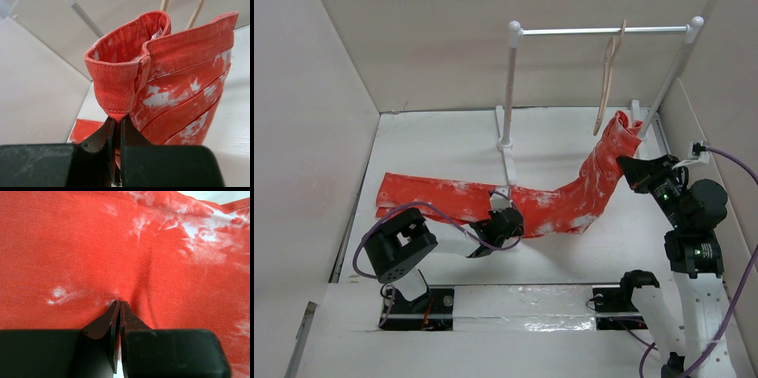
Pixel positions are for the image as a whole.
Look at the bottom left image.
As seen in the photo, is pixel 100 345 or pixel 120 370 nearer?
pixel 100 345

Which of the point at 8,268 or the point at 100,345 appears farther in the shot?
the point at 8,268

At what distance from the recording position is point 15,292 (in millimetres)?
119

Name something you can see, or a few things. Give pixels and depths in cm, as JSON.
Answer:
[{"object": "cloth", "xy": [156, 249], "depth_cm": 15.8}]

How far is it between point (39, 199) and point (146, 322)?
0.478ft

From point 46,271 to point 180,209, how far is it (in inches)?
5.94

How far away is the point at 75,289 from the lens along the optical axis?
0.130 m

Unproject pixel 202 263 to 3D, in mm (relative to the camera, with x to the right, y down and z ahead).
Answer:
(85, -26, 168)

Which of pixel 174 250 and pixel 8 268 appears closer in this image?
pixel 8 268

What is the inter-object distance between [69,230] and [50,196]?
0.111 ft

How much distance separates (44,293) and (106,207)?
100mm

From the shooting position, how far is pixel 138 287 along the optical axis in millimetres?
148

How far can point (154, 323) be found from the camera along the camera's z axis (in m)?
0.145

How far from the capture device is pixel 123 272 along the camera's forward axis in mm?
148

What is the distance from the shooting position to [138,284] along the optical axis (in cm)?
14.9

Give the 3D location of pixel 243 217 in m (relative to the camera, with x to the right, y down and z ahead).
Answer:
(0.146, -0.085, 0.187)

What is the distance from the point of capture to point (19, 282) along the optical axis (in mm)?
121

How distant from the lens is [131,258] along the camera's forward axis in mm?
153
